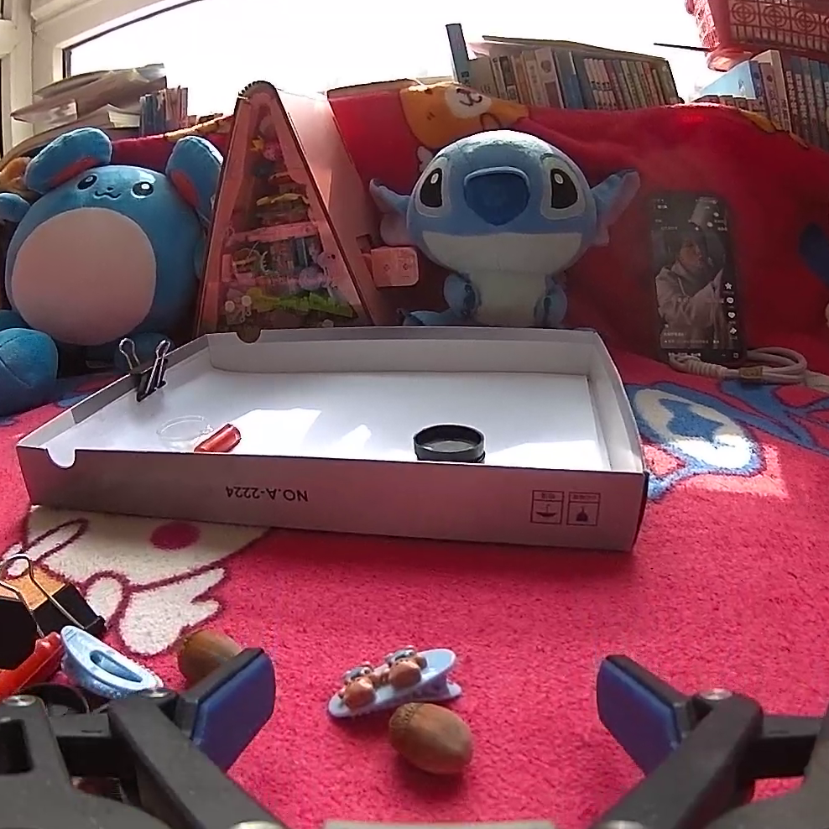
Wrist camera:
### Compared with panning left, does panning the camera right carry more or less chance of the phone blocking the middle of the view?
more

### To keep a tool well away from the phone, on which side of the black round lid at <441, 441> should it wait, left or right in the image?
left

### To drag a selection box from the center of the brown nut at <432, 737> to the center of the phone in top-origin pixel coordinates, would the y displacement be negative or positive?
negative

